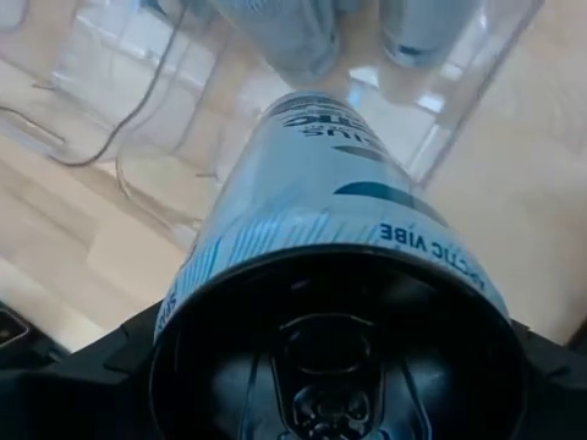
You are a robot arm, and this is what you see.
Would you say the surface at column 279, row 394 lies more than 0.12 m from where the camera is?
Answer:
No
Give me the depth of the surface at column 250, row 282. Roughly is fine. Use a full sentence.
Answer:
Along the camera's viewing axis, the surface at column 250, row 282 is 0.06 m out.
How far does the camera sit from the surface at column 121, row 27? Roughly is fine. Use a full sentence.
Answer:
The distance from the camera to the surface at column 121, row 27 is 0.34 m.
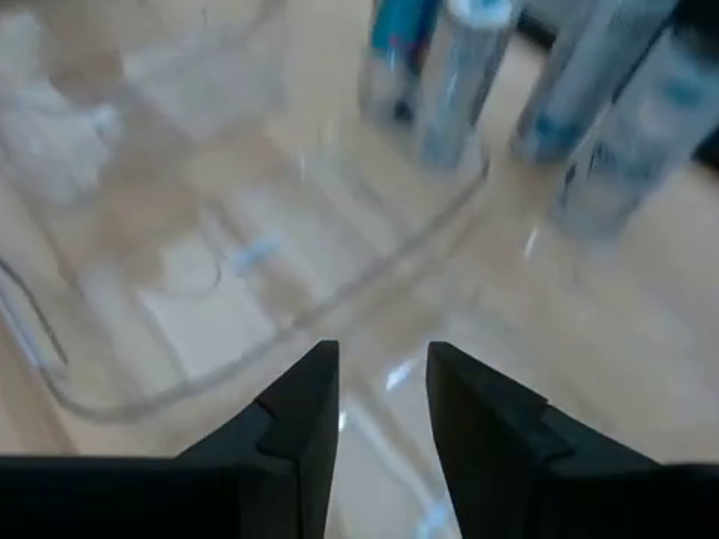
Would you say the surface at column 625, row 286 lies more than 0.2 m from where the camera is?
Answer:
Yes
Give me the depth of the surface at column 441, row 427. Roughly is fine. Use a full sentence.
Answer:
Along the camera's viewing axis, the surface at column 441, row 427 is 0.09 m out.
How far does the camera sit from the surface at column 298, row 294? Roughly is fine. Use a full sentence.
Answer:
The distance from the camera to the surface at column 298, row 294 is 0.34 m.
